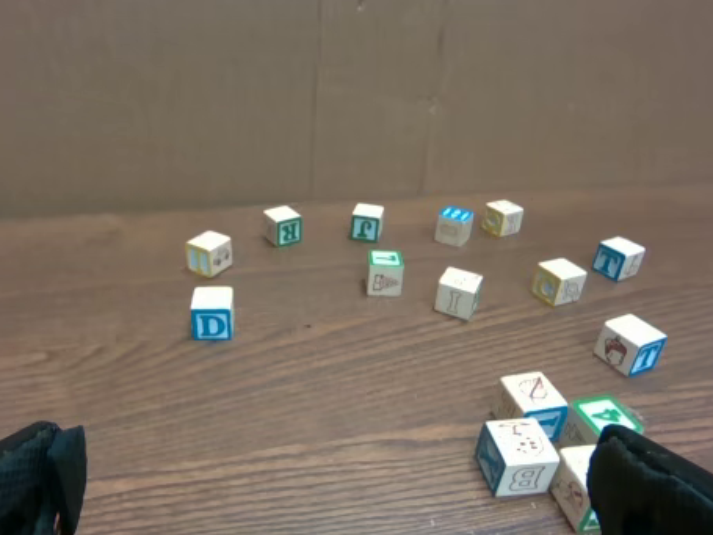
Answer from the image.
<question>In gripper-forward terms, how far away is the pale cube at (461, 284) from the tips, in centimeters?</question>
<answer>30.1 centimeters.</answer>
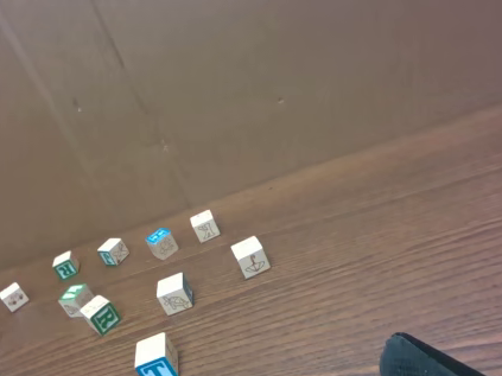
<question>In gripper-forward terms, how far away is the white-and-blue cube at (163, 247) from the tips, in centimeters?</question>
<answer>39.0 centimeters.</answer>
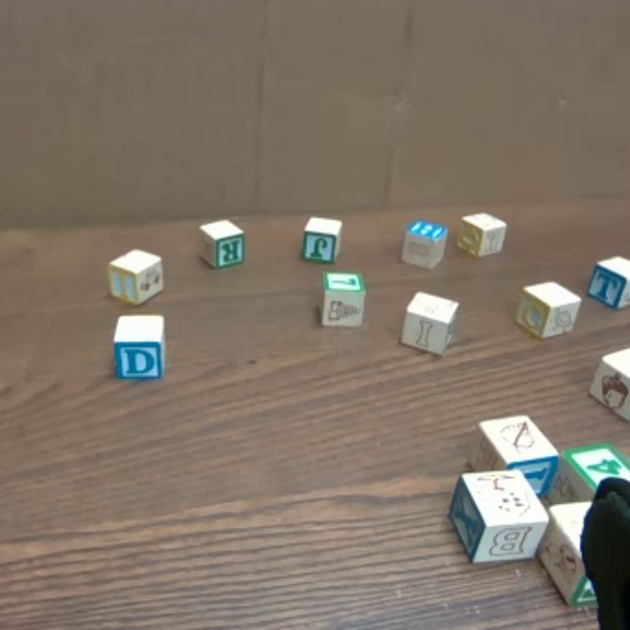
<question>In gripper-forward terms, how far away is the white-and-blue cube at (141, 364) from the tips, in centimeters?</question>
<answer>25.7 centimeters.</answer>
